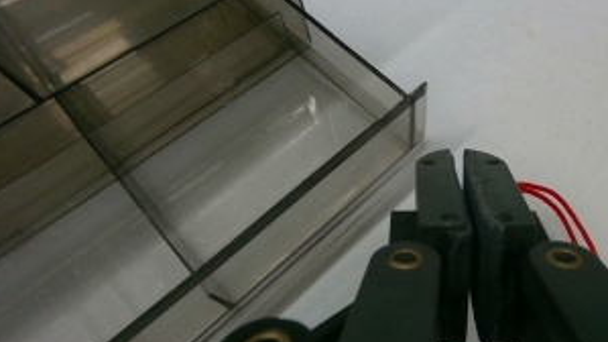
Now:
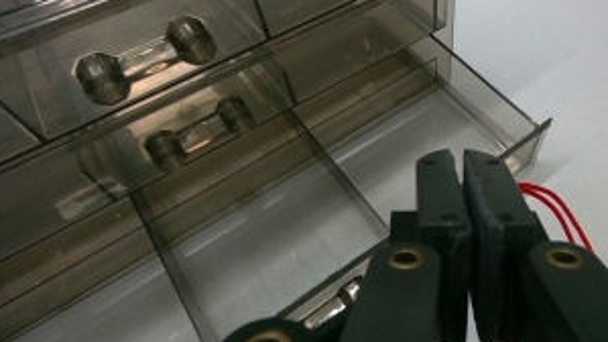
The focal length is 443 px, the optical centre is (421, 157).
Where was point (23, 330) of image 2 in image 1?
out of view
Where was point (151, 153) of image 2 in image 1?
out of view
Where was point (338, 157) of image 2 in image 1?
[154, 166]
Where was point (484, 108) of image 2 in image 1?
[355, 77]
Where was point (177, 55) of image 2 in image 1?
out of view
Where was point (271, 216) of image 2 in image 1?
[52, 262]
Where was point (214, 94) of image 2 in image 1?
out of view
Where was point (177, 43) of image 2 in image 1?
out of view
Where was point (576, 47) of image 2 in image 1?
out of view
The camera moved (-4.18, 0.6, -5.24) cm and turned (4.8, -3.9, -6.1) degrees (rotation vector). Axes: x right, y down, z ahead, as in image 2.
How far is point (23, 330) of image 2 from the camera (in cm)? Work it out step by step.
Match in image 1: out of view, so can't triangulate
Depth ≈ 16.4 cm
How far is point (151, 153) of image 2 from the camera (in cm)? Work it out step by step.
Match in image 1: out of view, so can't triangulate
Depth ≈ 14.6 cm
